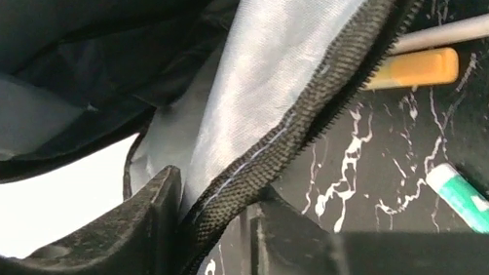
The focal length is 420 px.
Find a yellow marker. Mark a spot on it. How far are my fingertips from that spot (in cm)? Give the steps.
Where the fingertips would meet: at (207, 175), depth ≈ 14.9 cm
Yellow marker: at (428, 67), depth ≈ 30.2 cm
Ahead = object depth - fingertip depth = 30.2 - 14.9 = 15.3 cm
Right of the fingertips ≈ 15.0 cm
Down from the fingertips ≈ -5.9 cm
Straight-line distance = √(ahead² + right² + down²) = √(15.3² + 15.0² + (-5.9)²) = 22.2 cm
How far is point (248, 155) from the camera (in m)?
0.108
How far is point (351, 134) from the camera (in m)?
0.377
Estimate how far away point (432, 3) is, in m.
0.312
